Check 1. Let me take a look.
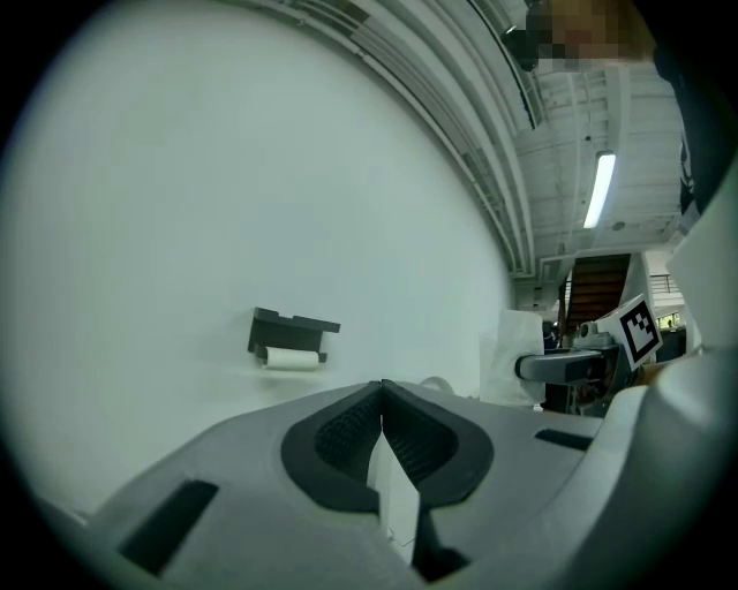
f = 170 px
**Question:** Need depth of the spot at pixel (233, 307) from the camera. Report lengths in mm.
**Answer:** 325

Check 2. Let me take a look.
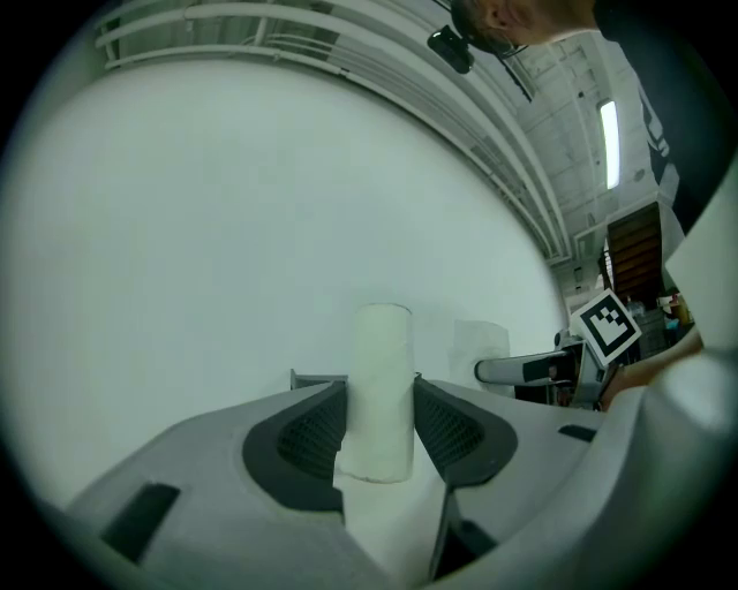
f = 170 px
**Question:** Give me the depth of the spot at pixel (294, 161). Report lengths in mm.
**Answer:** 349

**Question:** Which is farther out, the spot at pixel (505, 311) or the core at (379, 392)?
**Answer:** spot at pixel (505, 311)

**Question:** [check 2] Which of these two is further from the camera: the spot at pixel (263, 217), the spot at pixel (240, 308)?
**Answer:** spot at pixel (263, 217)

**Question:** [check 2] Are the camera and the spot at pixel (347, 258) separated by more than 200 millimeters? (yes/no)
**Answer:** Yes

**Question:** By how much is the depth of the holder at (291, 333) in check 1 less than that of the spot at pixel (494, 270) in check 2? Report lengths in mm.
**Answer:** 327

